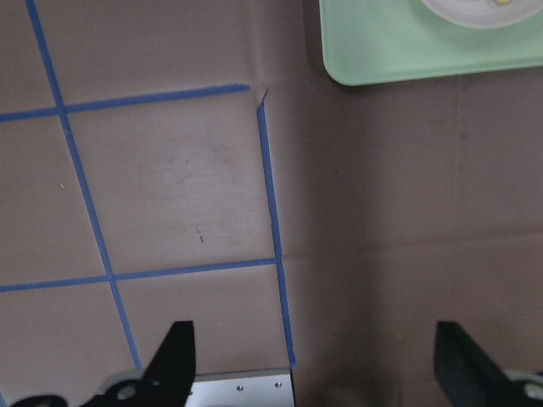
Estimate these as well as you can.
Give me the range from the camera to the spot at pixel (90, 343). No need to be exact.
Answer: 0.60 m or so.
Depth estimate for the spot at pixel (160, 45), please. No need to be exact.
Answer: Maybe 0.45 m.
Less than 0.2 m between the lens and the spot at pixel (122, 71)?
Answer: No
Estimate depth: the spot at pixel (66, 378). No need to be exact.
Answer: Roughly 0.62 m.
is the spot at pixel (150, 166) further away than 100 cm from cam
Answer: No
